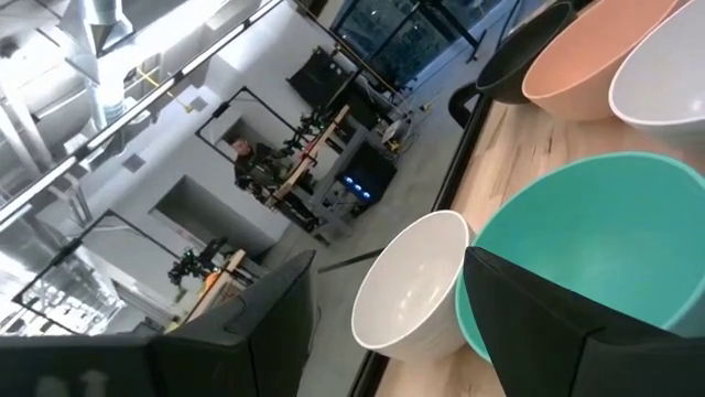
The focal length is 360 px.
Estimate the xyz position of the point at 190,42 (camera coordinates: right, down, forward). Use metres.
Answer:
(-1.604, -1.542, 3.424)

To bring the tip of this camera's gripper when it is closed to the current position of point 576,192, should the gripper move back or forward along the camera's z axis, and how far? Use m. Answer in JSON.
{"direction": "forward", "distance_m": 0.141}

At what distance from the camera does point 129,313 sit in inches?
131.20

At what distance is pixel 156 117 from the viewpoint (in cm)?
343.0

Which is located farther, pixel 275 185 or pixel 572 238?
pixel 275 185

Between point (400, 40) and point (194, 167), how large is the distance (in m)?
2.659

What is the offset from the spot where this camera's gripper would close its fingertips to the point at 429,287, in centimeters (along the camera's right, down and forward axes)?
(6.9, 7.3, 27.7)

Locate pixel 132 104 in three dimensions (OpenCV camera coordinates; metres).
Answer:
(-1.861, -0.815, 2.949)

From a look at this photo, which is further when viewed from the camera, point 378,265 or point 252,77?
point 252,77

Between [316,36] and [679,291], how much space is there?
4400 mm

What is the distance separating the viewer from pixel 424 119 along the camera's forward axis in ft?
12.877

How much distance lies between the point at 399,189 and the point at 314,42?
2.114m

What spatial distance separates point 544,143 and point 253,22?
151.82 inches

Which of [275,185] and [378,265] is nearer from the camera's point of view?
[378,265]

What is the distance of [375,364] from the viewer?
39.8 cm

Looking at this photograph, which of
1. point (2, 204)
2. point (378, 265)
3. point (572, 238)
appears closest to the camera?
point (572, 238)

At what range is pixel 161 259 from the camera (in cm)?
347.6

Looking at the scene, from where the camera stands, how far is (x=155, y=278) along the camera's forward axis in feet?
11.279

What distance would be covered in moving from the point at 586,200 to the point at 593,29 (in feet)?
0.863

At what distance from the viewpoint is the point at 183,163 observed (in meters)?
3.589

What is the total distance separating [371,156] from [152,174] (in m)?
2.166

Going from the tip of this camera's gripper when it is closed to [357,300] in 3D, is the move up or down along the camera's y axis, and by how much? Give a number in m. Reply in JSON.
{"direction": "down", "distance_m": 0.085}

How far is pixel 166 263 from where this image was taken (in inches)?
137.25

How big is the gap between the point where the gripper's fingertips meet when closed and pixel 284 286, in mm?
40

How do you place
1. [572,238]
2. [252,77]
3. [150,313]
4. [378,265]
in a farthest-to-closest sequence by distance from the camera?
[252,77], [150,313], [378,265], [572,238]

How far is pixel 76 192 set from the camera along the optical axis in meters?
3.233

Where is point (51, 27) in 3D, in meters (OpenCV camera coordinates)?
(-1.927, -1.106, 2.236)
